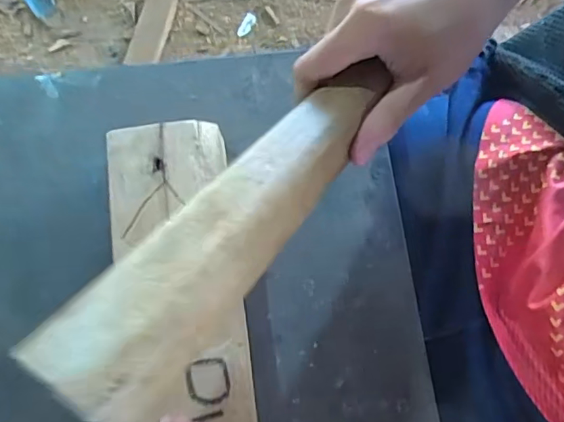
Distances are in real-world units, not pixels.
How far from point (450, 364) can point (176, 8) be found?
1249 millimetres

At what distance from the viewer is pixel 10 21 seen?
4.502 feet

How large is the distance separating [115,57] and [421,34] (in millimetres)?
1200

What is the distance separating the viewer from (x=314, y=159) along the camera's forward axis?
0.864ft

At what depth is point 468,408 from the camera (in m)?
0.349

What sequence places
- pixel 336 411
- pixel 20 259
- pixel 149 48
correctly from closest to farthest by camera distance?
1. pixel 336 411
2. pixel 20 259
3. pixel 149 48

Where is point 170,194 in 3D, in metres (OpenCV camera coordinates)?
(-0.071, -0.010, 0.326)

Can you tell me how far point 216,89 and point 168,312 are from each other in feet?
0.731

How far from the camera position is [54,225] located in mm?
362

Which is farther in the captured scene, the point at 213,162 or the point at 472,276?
the point at 472,276

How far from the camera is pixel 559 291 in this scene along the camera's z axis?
31.0cm

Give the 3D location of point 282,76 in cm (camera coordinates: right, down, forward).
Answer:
(0.0, -10.3, 39.0)

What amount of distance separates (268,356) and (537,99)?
30.2 cm

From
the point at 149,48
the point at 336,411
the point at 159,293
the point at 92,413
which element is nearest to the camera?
the point at 92,413

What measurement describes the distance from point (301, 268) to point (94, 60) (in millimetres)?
1174

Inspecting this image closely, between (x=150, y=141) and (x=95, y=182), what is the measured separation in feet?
0.210

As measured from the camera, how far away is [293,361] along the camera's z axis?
32.9 centimetres

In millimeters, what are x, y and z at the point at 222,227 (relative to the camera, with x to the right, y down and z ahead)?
(-27, 8, 237)

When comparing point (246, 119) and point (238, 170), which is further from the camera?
point (246, 119)

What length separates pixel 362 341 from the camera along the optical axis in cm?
32.9

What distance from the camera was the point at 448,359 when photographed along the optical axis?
0.362 meters

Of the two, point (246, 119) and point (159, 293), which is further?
point (246, 119)

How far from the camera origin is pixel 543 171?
36.0cm
